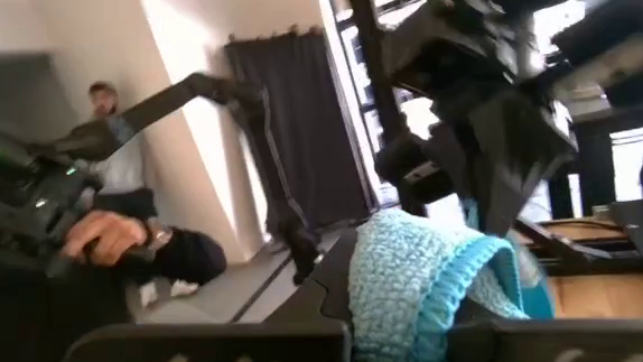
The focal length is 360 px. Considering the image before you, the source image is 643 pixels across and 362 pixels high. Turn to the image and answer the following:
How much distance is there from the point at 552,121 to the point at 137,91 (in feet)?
8.987

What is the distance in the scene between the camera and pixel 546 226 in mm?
662

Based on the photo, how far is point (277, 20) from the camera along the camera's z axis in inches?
112.32

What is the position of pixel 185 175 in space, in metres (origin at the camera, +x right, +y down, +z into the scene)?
(-1.043, -0.042, 2.797)

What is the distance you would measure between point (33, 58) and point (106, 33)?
452 mm

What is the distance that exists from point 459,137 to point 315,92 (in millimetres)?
2747

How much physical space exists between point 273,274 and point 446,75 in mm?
2573

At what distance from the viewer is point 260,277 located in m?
2.652

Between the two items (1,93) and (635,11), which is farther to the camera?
(1,93)

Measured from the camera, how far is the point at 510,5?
7.27 inches

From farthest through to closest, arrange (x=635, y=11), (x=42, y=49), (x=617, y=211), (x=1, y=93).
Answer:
(x=42, y=49) → (x=1, y=93) → (x=617, y=211) → (x=635, y=11)

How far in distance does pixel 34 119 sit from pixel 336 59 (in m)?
2.032

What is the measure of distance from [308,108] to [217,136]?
29.45 inches

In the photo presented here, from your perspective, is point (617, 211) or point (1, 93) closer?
point (617, 211)

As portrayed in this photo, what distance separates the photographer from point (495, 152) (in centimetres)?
20.4

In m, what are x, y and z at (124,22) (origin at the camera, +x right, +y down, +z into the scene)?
(-1.280, -1.028, 2.374)

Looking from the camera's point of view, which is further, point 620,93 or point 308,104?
point 308,104

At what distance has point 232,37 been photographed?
289.3 cm

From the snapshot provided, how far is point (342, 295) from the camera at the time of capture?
0.220 feet

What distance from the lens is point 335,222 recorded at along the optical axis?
9.897 ft

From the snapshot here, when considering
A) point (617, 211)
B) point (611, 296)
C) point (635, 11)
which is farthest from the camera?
point (617, 211)

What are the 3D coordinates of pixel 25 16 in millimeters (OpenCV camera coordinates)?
(-1799, -999, 2222)

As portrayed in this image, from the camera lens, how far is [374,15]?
0.509 m
